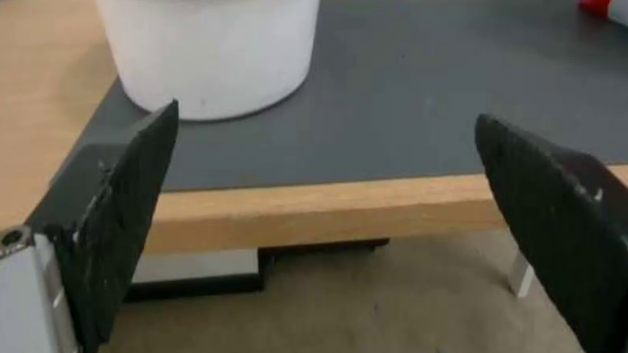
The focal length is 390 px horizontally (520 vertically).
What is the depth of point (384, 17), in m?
0.536
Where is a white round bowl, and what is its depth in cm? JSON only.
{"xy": [205, 17], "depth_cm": 29.0}
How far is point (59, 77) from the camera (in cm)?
41.7
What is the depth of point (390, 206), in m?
0.274
